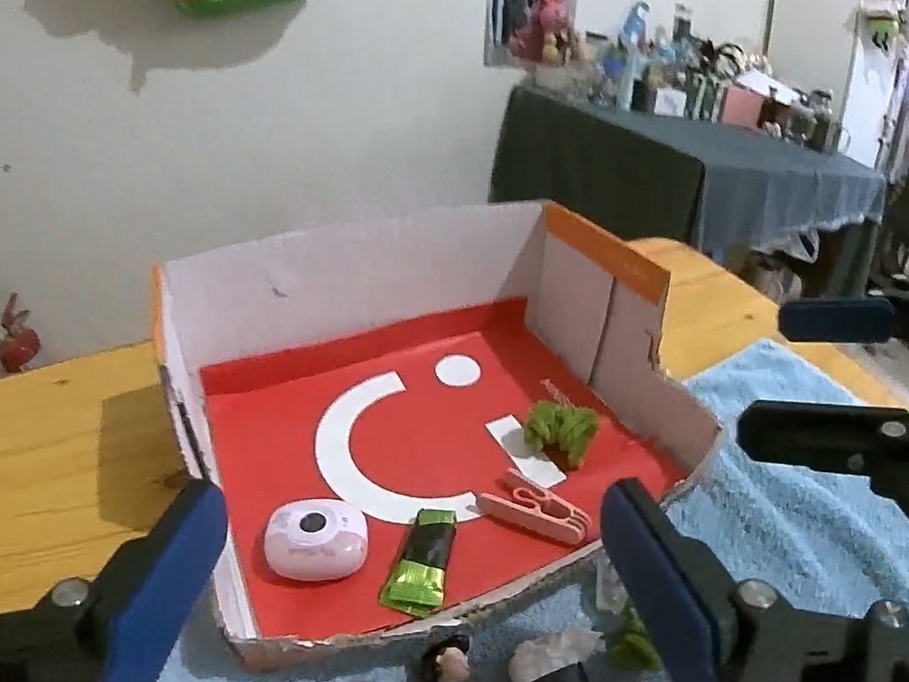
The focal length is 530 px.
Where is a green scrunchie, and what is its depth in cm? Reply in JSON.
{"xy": [560, 429], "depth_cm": 30.5}
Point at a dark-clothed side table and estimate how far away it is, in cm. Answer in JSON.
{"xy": [672, 173], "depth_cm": 89.4}
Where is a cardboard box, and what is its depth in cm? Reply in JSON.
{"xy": [343, 277], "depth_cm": 35.3}
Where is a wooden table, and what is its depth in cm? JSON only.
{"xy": [5, 433], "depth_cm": 31.6}
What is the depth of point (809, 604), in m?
0.21
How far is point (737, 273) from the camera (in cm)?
158.5
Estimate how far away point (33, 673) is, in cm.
5.0
